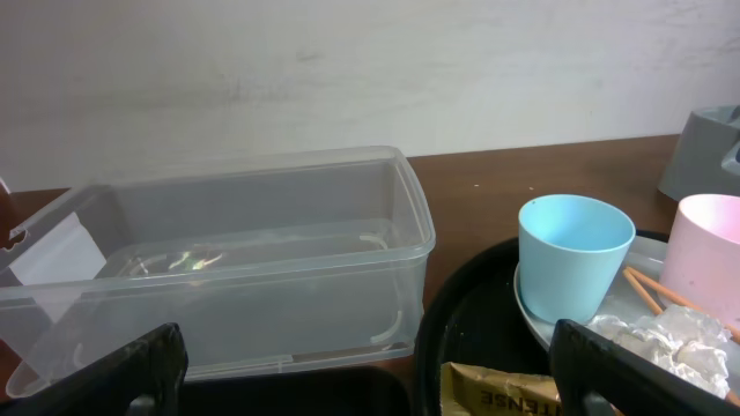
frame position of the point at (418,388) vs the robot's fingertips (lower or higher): Lower
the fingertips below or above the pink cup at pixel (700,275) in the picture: Below
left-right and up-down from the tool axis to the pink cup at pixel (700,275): Right by 0.232 metres / down by 0.085 metres
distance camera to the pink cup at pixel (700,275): 0.261 metres
